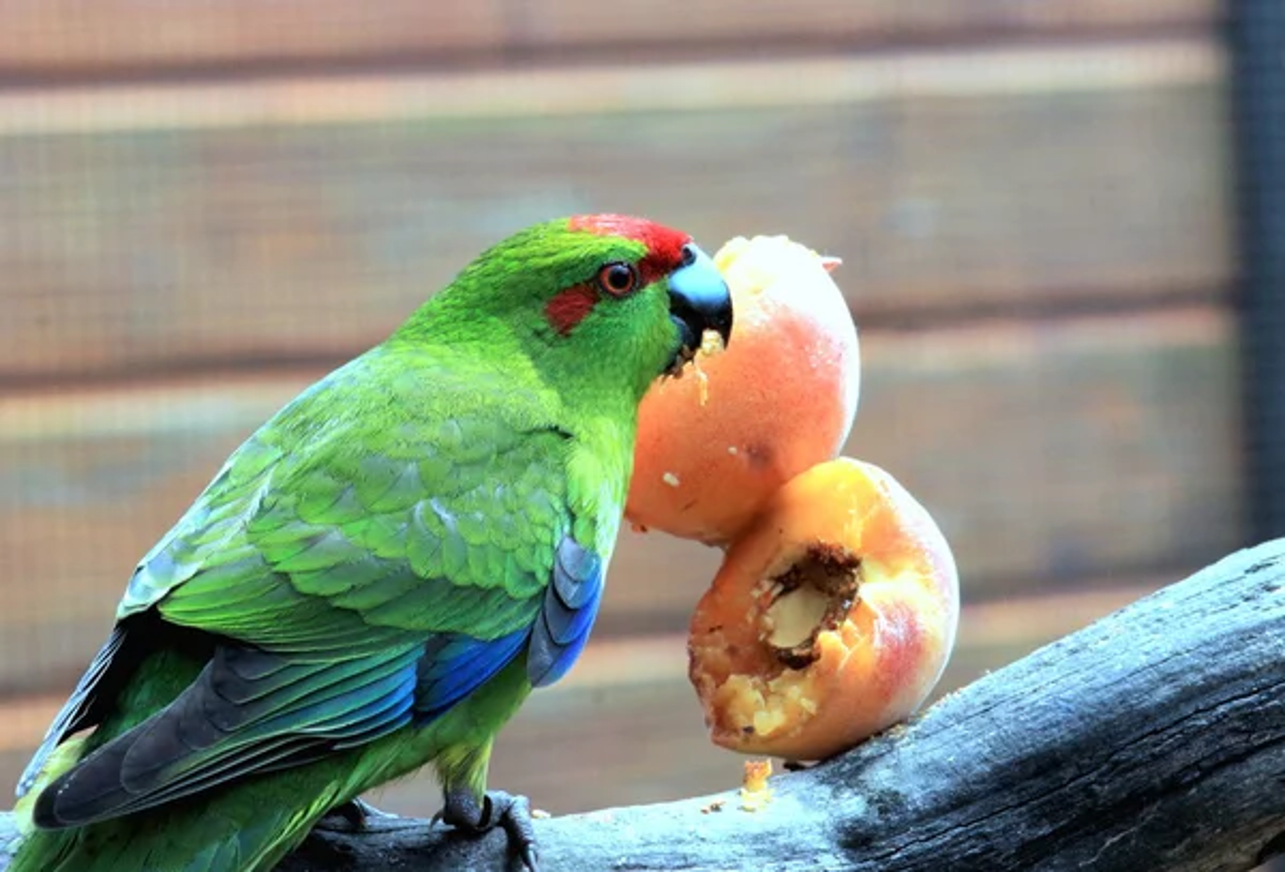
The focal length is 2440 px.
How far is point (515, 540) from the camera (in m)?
0.42
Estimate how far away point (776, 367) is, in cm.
42.9
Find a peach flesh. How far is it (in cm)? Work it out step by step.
Position in the image: (825, 618)
Endpoints: (739, 750), (904, 491)
Size in pixels = sqrt((904 - 739)**2 + (750 - 491)**2) = 307 px
Actual size ~ 5.4 cm
Depth = focal length * actual size / size in pixels = 2440 * 5.4 / 307 = 42.9 cm
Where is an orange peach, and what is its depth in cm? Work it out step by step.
Position in the image: (750, 397)
Endpoints: (673, 534), (827, 260)
Size in pixels = sqrt((827 - 673)**2 + (534 - 260)**2) = 314 px
Actual size ~ 5.6 cm
Depth = focal length * actual size / size in pixels = 2440 * 5.6 / 314 = 43.5 cm
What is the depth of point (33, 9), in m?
0.59
